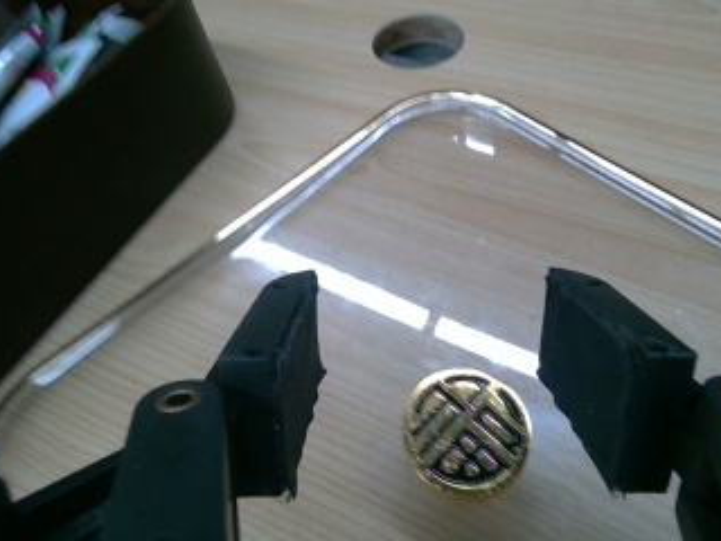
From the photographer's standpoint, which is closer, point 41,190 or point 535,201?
point 41,190

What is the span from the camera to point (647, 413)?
0.07m

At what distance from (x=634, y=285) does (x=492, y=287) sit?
0.165ft

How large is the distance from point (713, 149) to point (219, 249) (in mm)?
211

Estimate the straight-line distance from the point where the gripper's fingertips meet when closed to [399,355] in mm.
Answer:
61

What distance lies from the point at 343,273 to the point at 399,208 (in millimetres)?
38

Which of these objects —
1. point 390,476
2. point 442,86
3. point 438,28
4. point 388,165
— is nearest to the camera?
point 390,476

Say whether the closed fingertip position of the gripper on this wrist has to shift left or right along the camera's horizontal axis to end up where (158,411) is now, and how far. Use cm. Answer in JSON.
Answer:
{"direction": "left", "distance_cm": 4.2}

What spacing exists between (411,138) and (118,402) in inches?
6.30

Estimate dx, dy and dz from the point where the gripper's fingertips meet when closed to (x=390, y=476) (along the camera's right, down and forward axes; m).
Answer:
(-0.006, 0.054, 0.037)

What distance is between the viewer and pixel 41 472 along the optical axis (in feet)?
0.55

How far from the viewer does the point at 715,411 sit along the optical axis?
60 millimetres

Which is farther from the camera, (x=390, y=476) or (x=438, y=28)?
(x=438, y=28)

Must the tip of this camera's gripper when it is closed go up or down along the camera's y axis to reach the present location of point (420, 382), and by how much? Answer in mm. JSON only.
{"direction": "down", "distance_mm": 29}

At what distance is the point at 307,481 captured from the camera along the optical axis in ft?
0.50

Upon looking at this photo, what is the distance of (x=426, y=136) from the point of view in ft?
0.73

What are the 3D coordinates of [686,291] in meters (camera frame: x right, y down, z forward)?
(0.115, 0.008, 0.165)

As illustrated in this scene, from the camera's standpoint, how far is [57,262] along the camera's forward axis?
0.19 meters

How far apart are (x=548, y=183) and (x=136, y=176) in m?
0.17

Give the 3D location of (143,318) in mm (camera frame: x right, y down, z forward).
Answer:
(-84, 19, 193)

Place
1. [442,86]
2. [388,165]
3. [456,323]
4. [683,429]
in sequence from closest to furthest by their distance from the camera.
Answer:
[683,429], [456,323], [388,165], [442,86]

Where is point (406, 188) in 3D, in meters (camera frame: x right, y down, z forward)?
(0.020, -0.035, 0.209)

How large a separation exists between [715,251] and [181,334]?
200 mm

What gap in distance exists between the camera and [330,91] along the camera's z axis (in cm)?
25.2

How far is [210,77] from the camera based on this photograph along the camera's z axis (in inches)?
8.91

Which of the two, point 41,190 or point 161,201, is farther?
point 161,201

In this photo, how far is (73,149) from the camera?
0.588ft
